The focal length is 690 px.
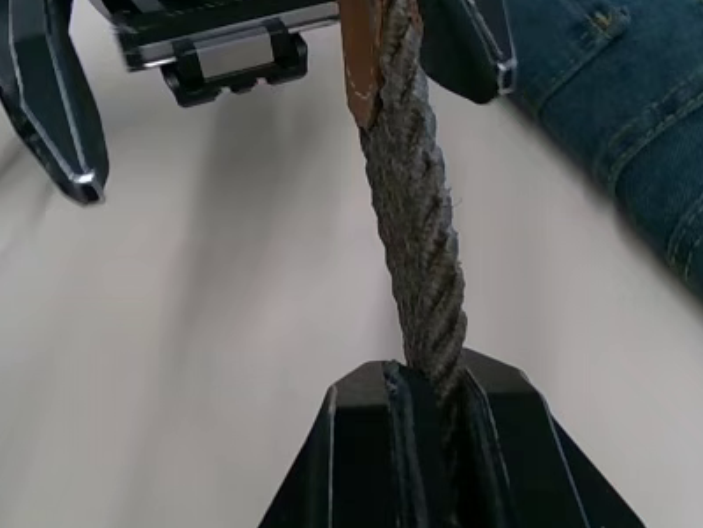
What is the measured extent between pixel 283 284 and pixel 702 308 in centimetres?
14.6

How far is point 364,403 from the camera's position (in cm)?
7.3

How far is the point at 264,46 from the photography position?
6.87 inches

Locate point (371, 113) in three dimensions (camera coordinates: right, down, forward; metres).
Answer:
(0.003, -0.020, 0.095)

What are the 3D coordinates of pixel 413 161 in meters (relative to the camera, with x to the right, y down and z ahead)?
(0.008, -0.013, 0.088)

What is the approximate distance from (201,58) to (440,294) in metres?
0.111

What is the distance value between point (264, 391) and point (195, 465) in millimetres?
33

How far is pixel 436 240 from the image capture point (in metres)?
0.086

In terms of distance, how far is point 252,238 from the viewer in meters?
0.276

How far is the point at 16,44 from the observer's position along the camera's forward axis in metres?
0.146

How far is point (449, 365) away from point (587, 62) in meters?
0.216

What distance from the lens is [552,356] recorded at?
228mm

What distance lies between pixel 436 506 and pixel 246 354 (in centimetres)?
19.0

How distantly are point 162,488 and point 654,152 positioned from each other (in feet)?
0.663

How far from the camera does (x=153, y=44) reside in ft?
0.536

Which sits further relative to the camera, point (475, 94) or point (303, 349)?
point (303, 349)

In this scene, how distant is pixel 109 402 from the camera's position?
250 mm

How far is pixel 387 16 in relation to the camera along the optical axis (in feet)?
0.294

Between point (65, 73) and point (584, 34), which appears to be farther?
point (584, 34)

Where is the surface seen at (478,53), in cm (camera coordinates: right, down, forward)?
(2.8, -4.6, 15.3)

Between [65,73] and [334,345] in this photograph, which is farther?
[334,345]
